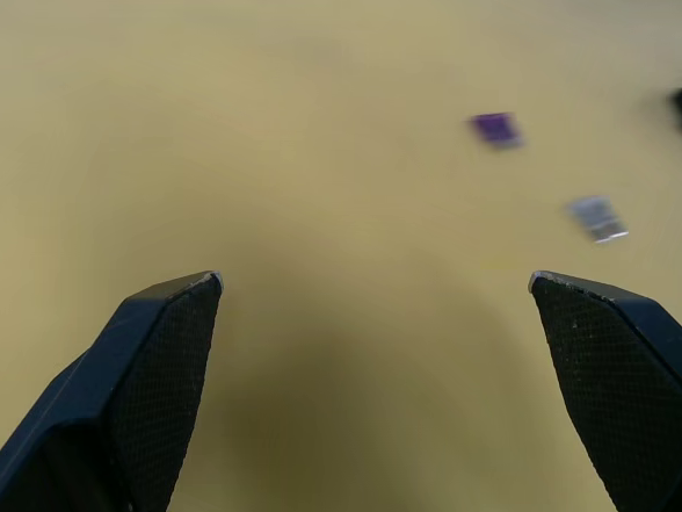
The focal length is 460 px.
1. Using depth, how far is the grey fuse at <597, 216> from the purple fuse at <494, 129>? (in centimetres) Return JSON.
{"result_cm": 5.3}
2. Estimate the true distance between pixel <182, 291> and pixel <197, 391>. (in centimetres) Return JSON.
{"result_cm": 2.0}
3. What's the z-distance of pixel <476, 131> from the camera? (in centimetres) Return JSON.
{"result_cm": 18.5}
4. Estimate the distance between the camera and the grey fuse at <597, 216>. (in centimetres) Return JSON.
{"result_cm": 17.3}
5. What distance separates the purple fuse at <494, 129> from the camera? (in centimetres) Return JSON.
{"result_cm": 18.9}
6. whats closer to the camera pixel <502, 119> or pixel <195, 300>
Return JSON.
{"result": "pixel <195, 300>"}
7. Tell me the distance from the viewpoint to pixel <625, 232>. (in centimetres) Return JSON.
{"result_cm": 17.2}
